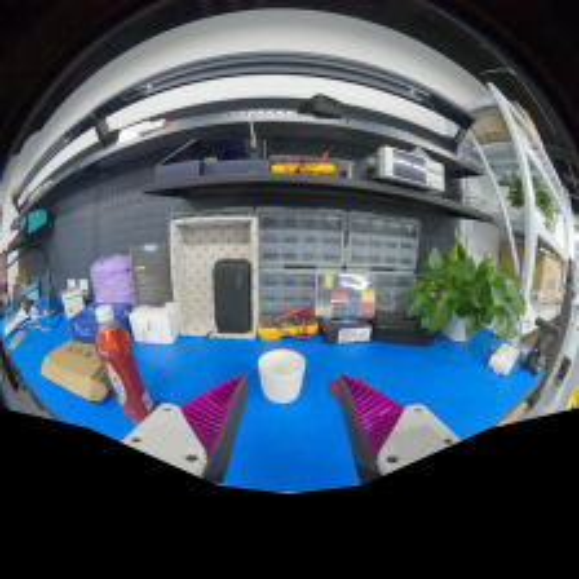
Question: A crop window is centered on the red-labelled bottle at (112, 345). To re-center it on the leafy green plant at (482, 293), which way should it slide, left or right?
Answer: Right

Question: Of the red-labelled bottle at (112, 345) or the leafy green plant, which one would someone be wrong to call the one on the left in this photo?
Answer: The leafy green plant

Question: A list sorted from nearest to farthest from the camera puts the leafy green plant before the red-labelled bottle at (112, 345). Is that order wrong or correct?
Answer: Wrong

